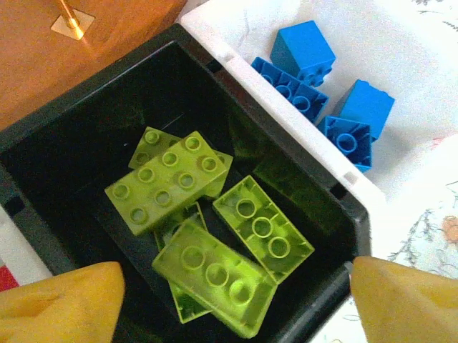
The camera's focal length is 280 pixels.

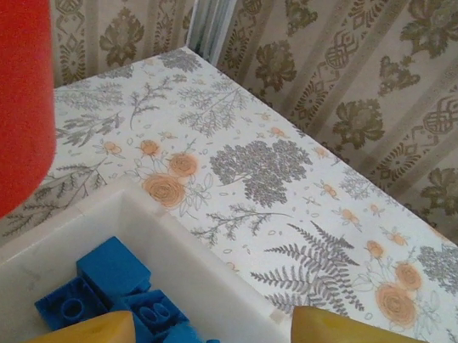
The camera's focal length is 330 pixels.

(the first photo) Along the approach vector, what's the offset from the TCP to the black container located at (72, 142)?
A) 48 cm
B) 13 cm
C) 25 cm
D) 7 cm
D
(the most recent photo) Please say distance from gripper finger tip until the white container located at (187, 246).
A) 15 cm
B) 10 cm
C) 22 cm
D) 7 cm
B
